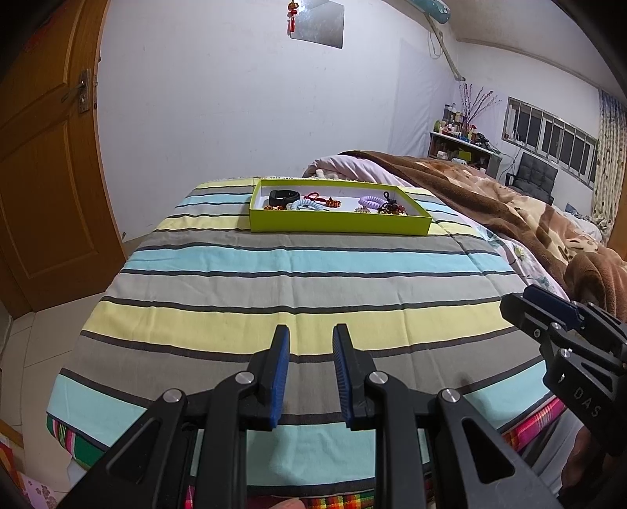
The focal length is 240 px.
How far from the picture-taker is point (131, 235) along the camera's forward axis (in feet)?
3.576

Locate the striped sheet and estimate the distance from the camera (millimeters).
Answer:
[298,274], 257 millimeters

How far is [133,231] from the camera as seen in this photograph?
1090 mm

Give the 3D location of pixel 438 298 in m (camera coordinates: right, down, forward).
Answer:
(0.143, 0.033, 0.240)

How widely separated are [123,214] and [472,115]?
3181 mm

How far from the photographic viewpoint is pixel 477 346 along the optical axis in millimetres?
184

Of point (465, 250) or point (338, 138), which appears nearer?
point (465, 250)

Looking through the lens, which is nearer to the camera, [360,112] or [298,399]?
[298,399]

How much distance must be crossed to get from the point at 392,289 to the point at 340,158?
0.673 metres

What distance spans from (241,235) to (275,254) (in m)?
0.068

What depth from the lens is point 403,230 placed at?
13.60 inches

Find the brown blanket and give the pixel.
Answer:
(490, 196)

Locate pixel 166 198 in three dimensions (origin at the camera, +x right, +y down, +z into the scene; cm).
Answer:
(-78.8, -38.9, 111.9)

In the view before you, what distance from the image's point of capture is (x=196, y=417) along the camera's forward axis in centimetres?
6.2

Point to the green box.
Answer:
(341,226)

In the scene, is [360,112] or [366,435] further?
[360,112]

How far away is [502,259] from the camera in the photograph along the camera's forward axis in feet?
1.047

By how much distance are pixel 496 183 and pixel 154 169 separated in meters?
1.790

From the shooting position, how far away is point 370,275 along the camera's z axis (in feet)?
0.873

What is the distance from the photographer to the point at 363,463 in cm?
10.9
